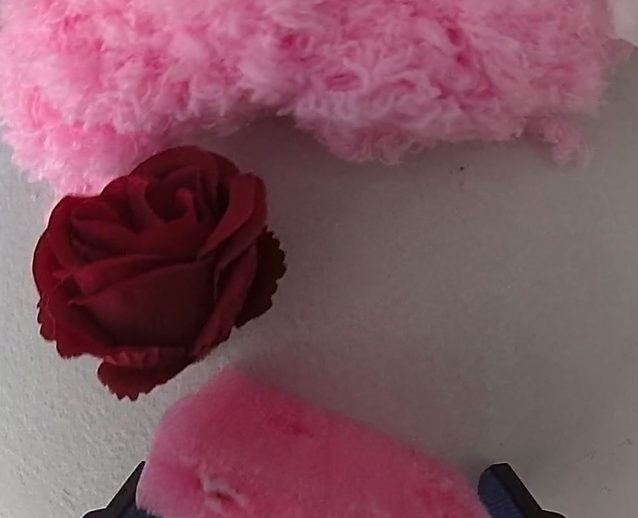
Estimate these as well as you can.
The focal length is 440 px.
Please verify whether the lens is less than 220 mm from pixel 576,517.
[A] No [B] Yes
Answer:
B
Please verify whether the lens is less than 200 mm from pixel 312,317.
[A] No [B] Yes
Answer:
B
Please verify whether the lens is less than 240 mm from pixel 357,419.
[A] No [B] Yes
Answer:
B
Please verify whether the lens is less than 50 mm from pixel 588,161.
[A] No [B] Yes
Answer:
A
